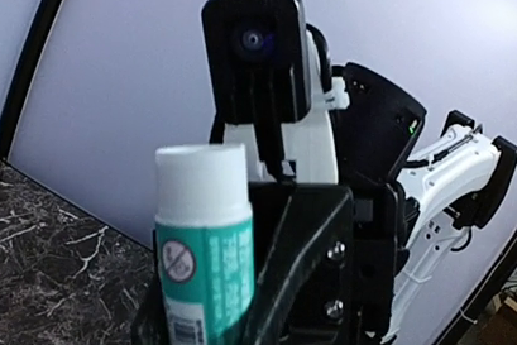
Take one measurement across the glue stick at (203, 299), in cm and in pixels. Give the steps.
True span ≈ 2.1 cm
Edge pixels: (163, 301), (252, 298)
Span in pixels = sqrt((252 - 163)^2 + (301 - 298)^2) = 89 px
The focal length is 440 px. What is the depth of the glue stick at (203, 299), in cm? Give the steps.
Depth = focal length * true span / span in pixels = 440 * 2.1 / 89 = 10.4 cm
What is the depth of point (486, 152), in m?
0.40
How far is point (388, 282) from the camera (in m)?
0.16
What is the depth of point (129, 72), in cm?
75.9
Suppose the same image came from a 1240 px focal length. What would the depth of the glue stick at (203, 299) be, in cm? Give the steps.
Depth = focal length * true span / span in pixels = 1240 * 2.1 / 89 = 29.3 cm
